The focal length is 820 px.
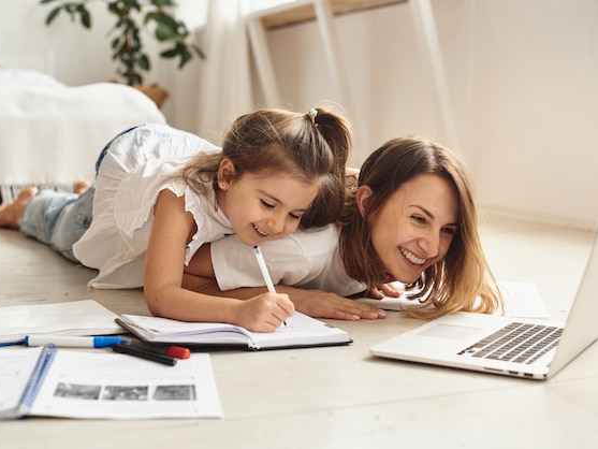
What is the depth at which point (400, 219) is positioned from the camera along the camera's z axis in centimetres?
139

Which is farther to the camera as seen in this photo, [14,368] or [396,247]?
[396,247]

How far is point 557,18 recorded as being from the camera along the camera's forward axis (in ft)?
8.91

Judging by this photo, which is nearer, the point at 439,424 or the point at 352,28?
the point at 439,424

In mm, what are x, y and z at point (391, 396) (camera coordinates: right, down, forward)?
(110, 206, 977)

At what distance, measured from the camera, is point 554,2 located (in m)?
2.73

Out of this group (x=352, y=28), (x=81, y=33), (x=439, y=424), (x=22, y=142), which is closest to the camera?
(x=439, y=424)

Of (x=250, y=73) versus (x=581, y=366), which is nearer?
(x=581, y=366)

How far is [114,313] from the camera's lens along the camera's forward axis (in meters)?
1.37

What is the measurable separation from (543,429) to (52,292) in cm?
102

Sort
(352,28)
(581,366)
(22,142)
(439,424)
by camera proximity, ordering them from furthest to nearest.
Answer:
(352,28) > (22,142) > (581,366) > (439,424)

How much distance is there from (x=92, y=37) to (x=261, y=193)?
3871 millimetres

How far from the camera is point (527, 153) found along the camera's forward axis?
2.90m

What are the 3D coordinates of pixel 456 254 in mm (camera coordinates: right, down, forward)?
(277, 52, 1433)

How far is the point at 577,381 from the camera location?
1057 millimetres

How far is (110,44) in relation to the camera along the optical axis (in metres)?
4.89

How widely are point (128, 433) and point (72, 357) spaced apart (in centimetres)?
23

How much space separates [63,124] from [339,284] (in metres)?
2.03

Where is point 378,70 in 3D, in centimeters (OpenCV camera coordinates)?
(35, -68, 362)

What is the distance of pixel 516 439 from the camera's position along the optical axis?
0.85 meters

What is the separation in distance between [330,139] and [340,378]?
1.61 ft

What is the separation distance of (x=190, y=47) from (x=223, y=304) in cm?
364

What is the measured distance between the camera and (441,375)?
1.06 m
